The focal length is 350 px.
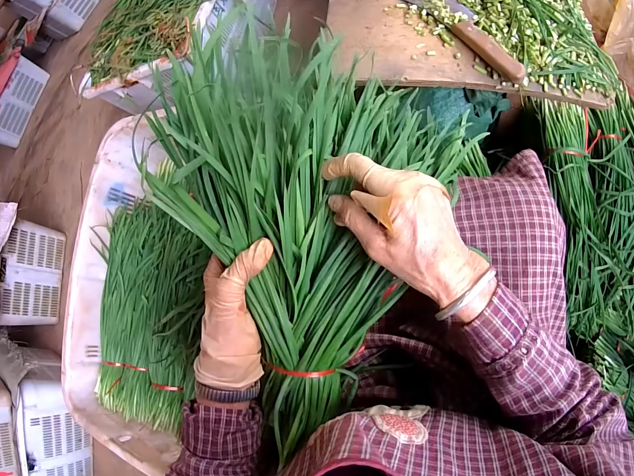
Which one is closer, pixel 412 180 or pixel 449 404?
pixel 412 180

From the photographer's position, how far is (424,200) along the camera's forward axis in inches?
9.56

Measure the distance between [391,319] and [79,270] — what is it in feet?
2.08

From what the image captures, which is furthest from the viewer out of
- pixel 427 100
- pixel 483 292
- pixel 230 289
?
pixel 427 100

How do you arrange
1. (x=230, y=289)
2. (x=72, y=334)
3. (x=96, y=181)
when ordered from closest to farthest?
(x=230, y=289)
(x=72, y=334)
(x=96, y=181)

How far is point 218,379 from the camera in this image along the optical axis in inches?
11.28

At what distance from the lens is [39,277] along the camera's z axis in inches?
39.79

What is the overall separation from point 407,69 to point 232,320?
37.4 cm

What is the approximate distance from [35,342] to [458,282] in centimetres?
156.6

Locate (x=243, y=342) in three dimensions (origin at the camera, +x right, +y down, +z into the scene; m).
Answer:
(-0.067, 0.096, 0.303)

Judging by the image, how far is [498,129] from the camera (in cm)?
62.2

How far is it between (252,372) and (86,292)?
1.798 ft

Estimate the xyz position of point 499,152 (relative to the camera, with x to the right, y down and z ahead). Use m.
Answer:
(0.377, -0.177, 0.626)

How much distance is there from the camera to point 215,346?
288 mm

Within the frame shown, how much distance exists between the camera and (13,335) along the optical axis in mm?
955

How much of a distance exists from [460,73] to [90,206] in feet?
2.45

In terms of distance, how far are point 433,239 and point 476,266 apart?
0.04 metres

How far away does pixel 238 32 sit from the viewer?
0.82m

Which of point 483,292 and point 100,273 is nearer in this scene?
point 483,292

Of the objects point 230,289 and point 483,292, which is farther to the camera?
point 230,289

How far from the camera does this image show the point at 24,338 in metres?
0.99

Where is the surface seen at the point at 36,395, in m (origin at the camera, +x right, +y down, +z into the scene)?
(-0.857, 0.478, 0.716)

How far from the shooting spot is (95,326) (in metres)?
0.64
